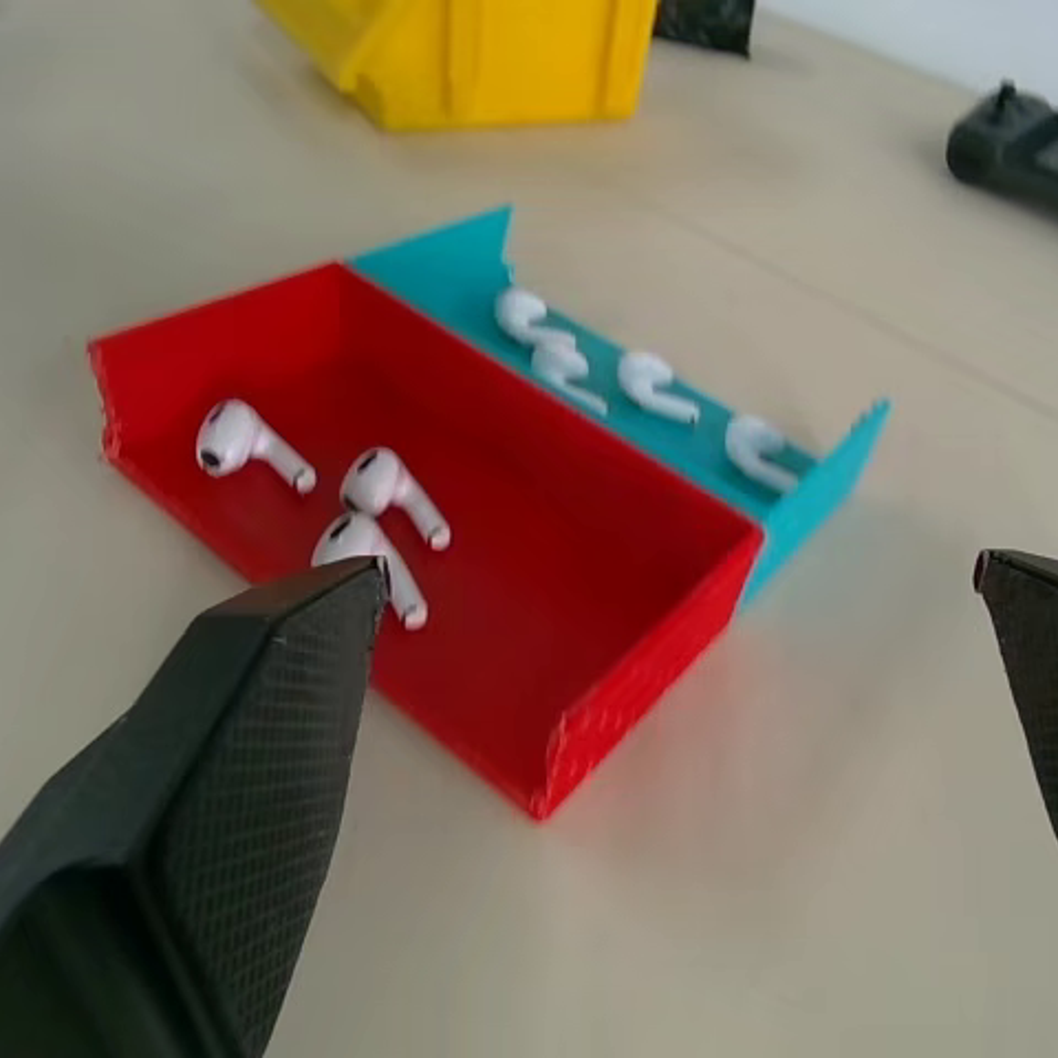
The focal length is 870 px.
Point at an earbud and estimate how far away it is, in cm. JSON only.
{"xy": [380, 483], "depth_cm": 23.1}
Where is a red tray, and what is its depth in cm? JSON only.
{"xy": [591, 571], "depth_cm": 23.8}
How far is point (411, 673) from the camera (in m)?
0.204
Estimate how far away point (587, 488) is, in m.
0.242
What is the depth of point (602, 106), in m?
0.486
